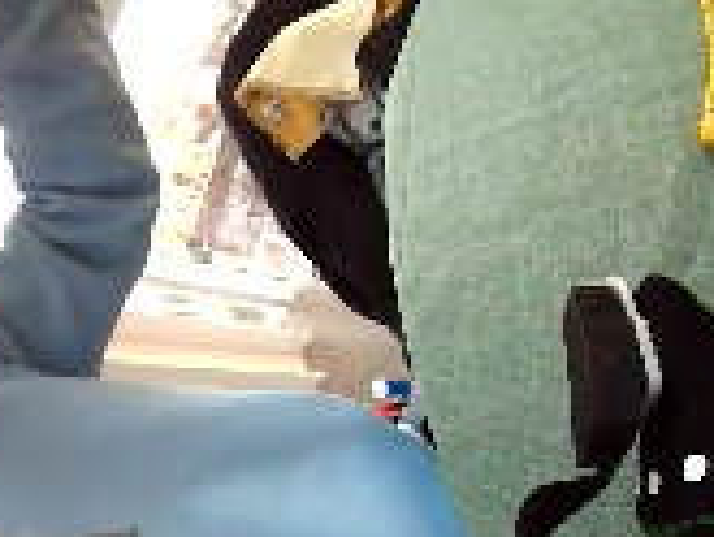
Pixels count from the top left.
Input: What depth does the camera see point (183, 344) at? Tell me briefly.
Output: I'd estimate 137.8cm.
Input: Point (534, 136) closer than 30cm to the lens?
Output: Yep.
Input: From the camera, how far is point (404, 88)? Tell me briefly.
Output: Maybe 24.9cm.
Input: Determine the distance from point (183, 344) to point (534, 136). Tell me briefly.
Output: Somewhere around 153.7cm.
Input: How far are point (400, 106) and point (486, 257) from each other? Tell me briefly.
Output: The distance is about 15.1cm.
